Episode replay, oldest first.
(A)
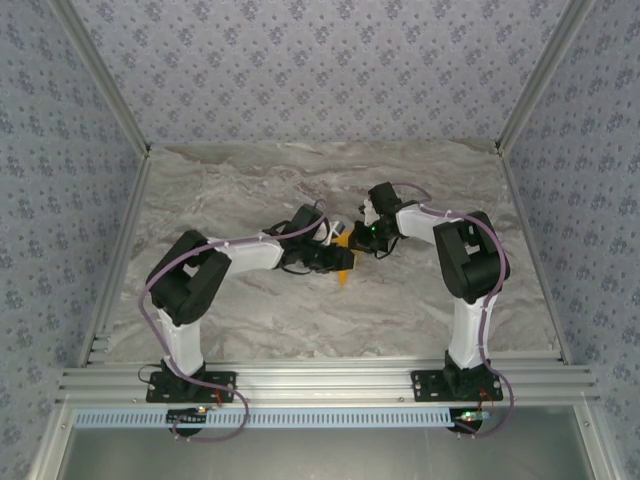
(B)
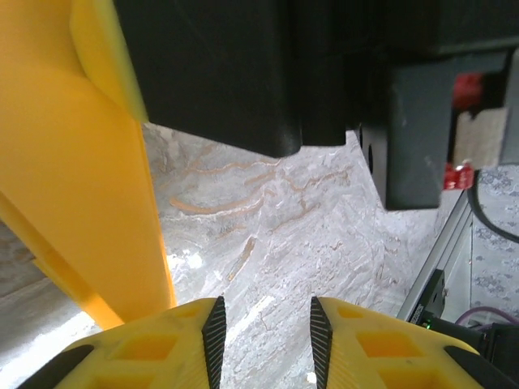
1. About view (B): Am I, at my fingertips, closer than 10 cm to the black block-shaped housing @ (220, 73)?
Yes
